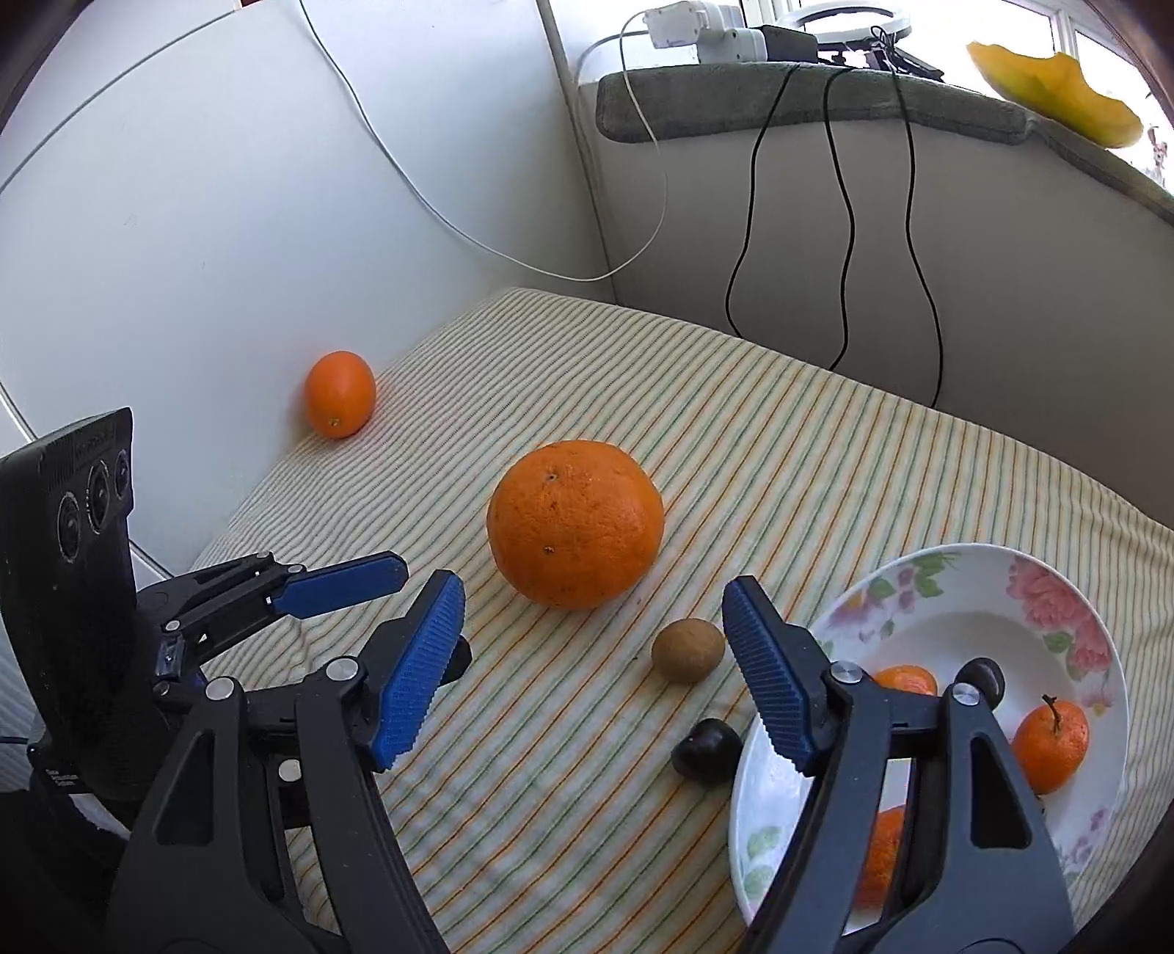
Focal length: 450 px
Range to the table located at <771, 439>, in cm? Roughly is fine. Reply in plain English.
The estimated depth of the table located at <771, 439> from the camera is 23 centimeters.
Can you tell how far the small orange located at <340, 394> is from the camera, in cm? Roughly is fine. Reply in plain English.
The camera is separated from the small orange located at <340, 394> by 30 centimeters.
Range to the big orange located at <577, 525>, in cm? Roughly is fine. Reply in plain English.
Seen from the camera, the big orange located at <577, 525> lies at a depth of 16 centimeters.
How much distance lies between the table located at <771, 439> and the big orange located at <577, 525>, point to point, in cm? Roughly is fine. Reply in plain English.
A string stretched from the table located at <771, 439> to the big orange located at <577, 525> would measure 13 centimeters.
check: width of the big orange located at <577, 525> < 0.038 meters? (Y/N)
N
